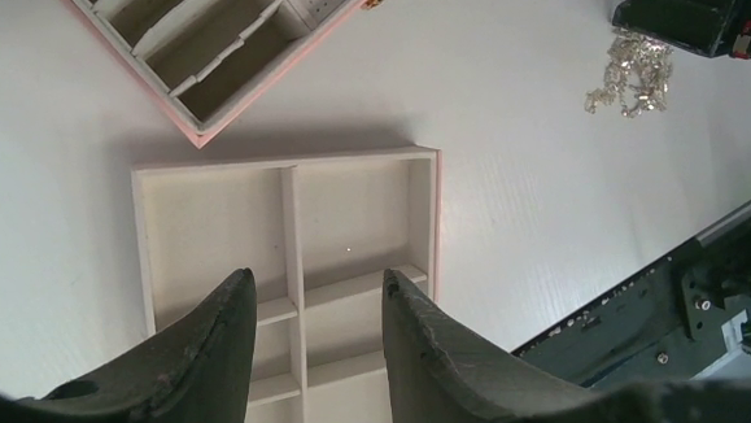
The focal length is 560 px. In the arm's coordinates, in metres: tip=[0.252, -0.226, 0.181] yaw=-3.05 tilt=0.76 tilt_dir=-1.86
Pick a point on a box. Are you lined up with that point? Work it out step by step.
Box: pixel (326, 219)
Where the gripper would land, going straight down: (219, 194)
Offset right in the image ≈ 0.062 m
Offset up in the image ≈ -0.019 m
Image right, in the arm's axes = (cos(yaw), sin(yaw)) = (cos(-3.05), sin(-3.05)) = (-0.996, -0.091)
Image up, in the arm's axes = (-sin(yaw), cos(yaw)) = (0.091, -0.996)
Move = offset right × image right + offset up × image up = 0.062 × (-0.996, -0.091) + (-0.019) × (0.091, -0.996) = (-0.063, 0.013) m
Target = tip + move = (0.252, -0.226) + (-0.063, 0.013) = (0.189, -0.213) m
Length of the move = √((-0.063)² + 0.013²) = 0.064 m
Lined up (within 0.02 m)? 0.064 ≥ 0.02, so no
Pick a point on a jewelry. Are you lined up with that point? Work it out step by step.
Jewelry: pixel (638, 55)
Where the gripper would land, going straight down: (219, 194)
Offset right in the image ≈ 0.292 m
Offset up in the image ≈ 0.081 m
Image right, in the arm's axes = (cos(yaw), sin(yaw)) = (cos(-3.05), sin(-3.05)) = (-0.996, -0.091)
Image up, in the arm's axes = (-sin(yaw), cos(yaw)) = (0.091, -0.996)
Move = offset right × image right + offset up × image up = 0.292 × (-0.996, -0.091) + 0.081 × (0.091, -0.996) = (-0.283, -0.107) m
Target = tip + move = (0.252, -0.226) + (-0.283, -0.107) = (-0.031, -0.333) m
Length of the move = √((-0.283)² + (-0.107)²) = 0.303 m
Lined up (within 0.02 m)? 0.303 ≥ 0.02, so no
